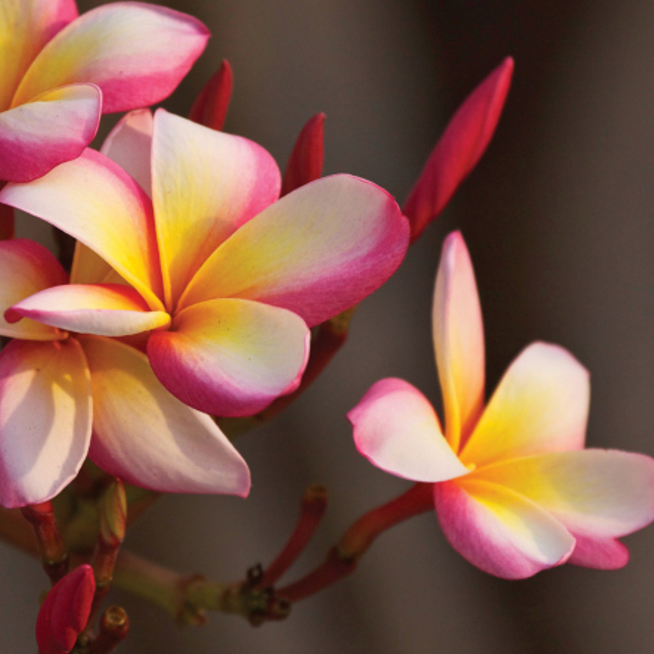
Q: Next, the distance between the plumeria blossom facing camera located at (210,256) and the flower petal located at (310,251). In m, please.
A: 0.018 m.
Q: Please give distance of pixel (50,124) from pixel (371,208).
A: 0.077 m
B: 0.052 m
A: B
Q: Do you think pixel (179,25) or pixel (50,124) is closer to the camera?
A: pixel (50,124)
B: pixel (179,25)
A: A
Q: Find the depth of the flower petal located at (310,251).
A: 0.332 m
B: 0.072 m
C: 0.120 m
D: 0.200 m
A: D
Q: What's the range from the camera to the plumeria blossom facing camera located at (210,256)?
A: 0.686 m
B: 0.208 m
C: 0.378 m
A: B
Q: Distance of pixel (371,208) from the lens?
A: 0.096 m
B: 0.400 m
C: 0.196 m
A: C
